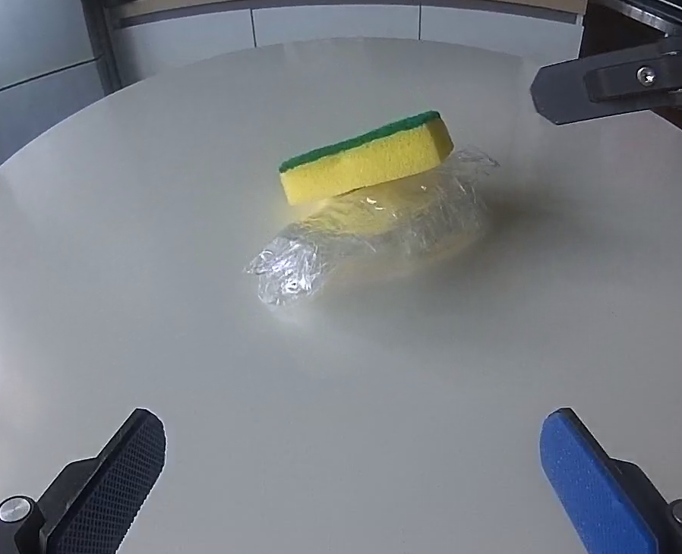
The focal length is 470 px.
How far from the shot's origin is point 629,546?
0.062m

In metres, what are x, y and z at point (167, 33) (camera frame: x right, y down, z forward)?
(-0.444, -0.622, 1.016)

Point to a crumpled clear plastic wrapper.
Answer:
(376, 234)

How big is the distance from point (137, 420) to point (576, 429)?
0.102 m

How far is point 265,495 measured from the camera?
0.171 m

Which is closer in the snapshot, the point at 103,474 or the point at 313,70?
the point at 103,474

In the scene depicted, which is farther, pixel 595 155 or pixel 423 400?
pixel 595 155

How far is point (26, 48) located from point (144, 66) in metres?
0.349

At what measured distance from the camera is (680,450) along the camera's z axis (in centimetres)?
16.5

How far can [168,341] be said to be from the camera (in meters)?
0.229

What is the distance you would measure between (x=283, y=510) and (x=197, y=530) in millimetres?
37

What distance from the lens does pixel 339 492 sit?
172mm

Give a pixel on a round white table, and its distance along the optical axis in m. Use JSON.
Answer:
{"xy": [345, 545], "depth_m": 0.156}

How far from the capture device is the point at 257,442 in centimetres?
18.9

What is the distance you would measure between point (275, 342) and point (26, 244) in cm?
22.5

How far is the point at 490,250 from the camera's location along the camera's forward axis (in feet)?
0.865

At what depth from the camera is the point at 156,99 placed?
462 millimetres

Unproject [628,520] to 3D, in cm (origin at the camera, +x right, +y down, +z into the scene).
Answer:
(5.2, 4.4, 6.4)
